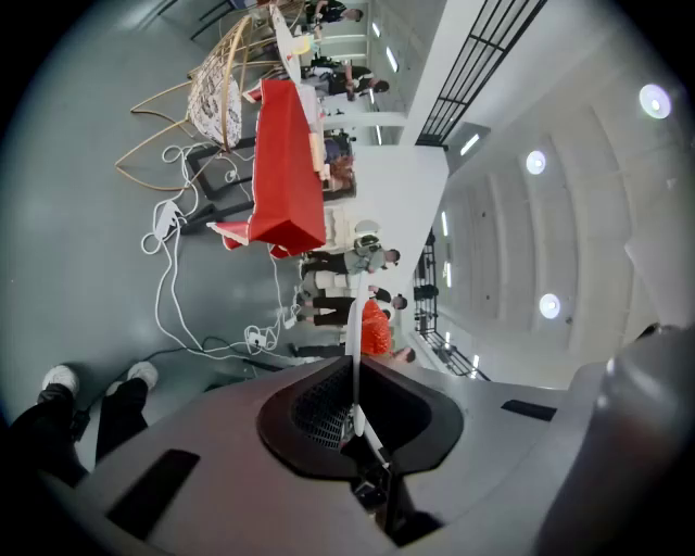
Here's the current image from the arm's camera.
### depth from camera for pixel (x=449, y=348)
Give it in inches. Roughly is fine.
192

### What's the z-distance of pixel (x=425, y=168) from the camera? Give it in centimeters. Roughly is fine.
360

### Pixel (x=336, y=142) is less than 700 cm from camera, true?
yes

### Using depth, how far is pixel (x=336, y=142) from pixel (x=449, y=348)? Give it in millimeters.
6626

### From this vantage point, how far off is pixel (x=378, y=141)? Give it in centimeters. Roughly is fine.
406

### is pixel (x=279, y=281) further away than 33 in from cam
yes

